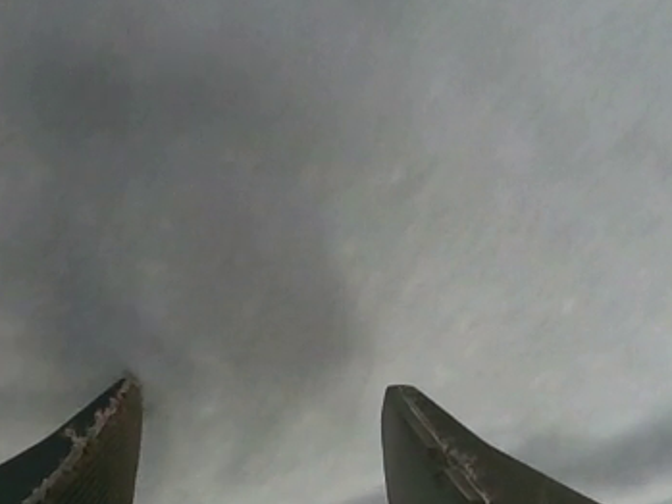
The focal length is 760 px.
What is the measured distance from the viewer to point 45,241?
0.13 metres

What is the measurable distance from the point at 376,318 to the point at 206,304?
38 mm

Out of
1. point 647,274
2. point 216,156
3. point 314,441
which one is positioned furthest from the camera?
point 647,274

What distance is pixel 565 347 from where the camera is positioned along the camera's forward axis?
189 mm

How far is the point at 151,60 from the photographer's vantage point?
12.8cm

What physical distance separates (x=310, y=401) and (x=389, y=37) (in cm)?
7.7

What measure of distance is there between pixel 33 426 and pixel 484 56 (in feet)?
0.38

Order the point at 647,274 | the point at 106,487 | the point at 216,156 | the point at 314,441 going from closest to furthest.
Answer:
the point at 106,487 → the point at 216,156 → the point at 314,441 → the point at 647,274

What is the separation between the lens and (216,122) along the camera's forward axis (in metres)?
0.14

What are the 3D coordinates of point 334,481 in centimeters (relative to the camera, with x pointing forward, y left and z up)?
(17.6, 0.1, -5.5)

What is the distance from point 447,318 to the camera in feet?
0.56

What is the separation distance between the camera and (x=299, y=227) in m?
0.15

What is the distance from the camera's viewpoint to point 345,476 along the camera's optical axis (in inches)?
6.99

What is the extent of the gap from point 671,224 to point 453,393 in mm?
66

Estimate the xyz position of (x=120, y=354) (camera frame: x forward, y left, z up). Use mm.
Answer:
(145, 42, -20)

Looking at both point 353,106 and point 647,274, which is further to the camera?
point 647,274

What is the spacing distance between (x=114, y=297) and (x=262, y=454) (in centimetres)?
5.2

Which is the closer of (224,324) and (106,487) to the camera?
(106,487)

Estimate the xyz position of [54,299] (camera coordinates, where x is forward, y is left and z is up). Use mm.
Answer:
(136, 52, -9)

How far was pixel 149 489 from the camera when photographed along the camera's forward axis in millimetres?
158

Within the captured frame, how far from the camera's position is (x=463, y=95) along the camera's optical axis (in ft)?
0.50

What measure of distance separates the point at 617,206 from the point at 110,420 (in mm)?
123

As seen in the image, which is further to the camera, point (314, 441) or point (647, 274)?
point (647, 274)
